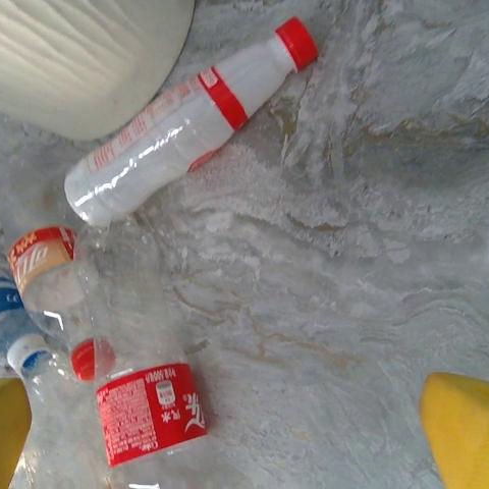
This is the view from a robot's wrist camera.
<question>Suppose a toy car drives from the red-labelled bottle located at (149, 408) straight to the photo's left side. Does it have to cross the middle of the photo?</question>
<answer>No.</answer>
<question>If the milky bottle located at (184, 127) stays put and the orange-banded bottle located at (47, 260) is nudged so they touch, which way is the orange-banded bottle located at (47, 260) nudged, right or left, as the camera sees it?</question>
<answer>Right.</answer>
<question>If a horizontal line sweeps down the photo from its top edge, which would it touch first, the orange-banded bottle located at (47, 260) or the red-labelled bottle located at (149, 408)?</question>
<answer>The orange-banded bottle.</answer>
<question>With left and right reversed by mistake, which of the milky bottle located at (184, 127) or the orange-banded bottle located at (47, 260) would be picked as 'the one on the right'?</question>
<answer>The orange-banded bottle.</answer>
